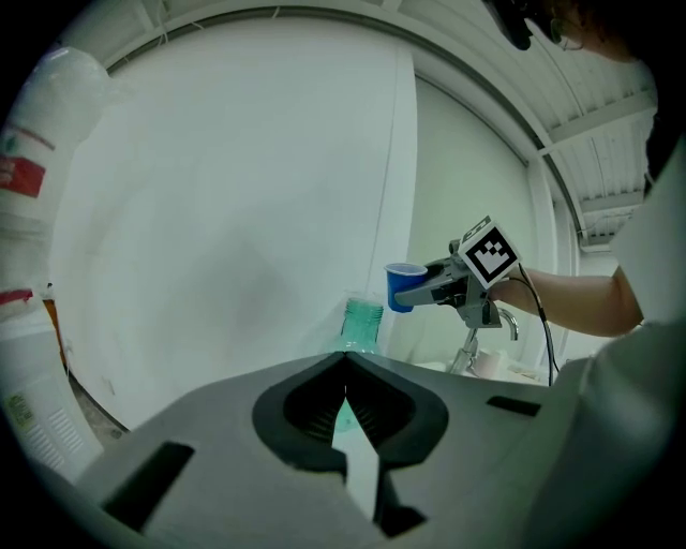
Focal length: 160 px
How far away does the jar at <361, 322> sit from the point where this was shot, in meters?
0.244 meters

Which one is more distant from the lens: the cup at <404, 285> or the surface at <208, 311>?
the surface at <208, 311>

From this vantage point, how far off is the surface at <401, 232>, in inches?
15.9 inches

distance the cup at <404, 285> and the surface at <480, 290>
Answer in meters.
0.111 meters

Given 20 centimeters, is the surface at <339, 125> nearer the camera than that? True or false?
false

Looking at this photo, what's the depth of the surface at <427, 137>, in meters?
0.585 meters

